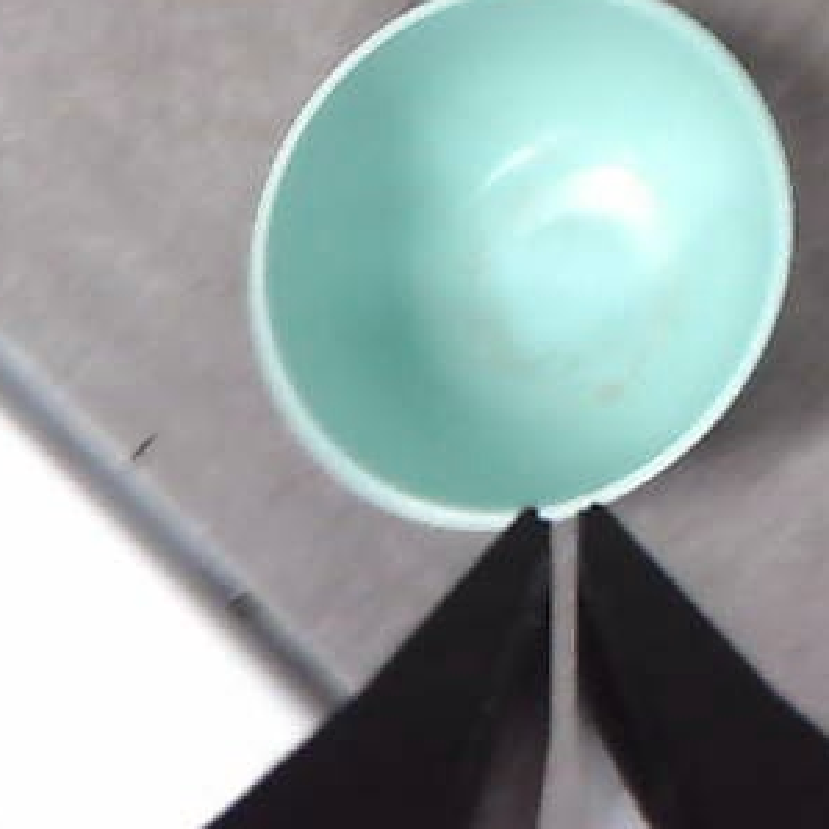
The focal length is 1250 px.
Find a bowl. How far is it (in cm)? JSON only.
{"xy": [525, 225], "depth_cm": 32.2}
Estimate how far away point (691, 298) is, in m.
0.303
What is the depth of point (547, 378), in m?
0.310
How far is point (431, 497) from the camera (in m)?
0.264
